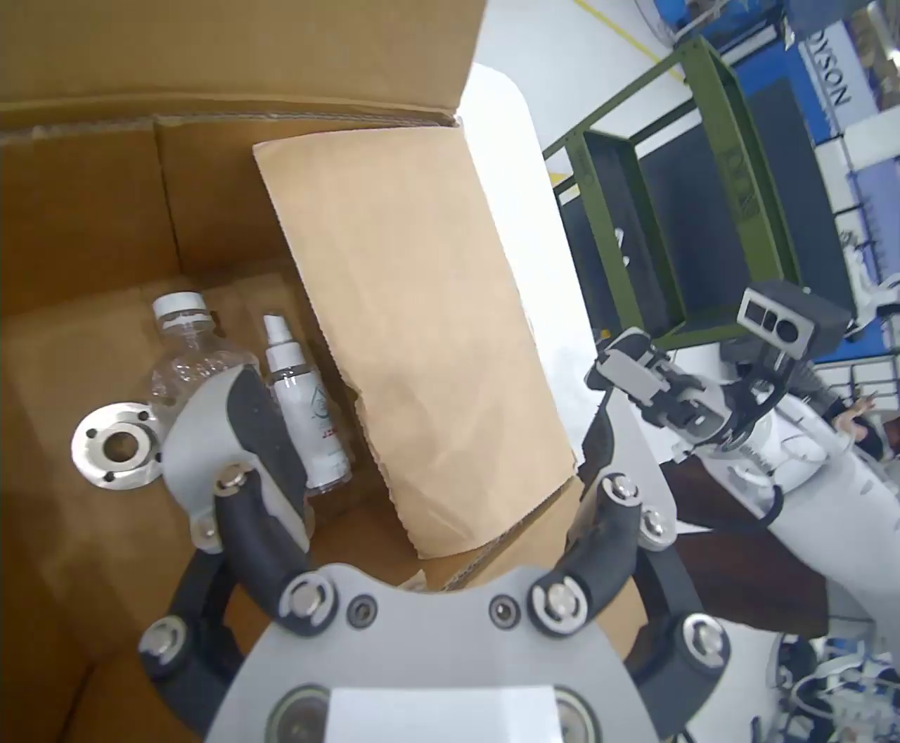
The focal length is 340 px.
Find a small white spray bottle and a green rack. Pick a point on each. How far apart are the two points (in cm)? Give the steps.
Small white spray bottle: pixel (306, 407), depth ~ 25.0 cm
Green rack: pixel (667, 210), depth ~ 111.1 cm
Offset across the image ~ 106.5 cm
Depth offset = 111.1 - 25.0 = 86.1 cm
Total distance = sqrt(offset across the image**2 + depth offset**2) = sqrt(106.5**2 + 86.1**2) = 137.0 cm
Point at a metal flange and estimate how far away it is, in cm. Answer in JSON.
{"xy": [117, 447], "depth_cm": 20.3}
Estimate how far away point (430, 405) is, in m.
0.177
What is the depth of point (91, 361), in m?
0.202
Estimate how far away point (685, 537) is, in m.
0.678
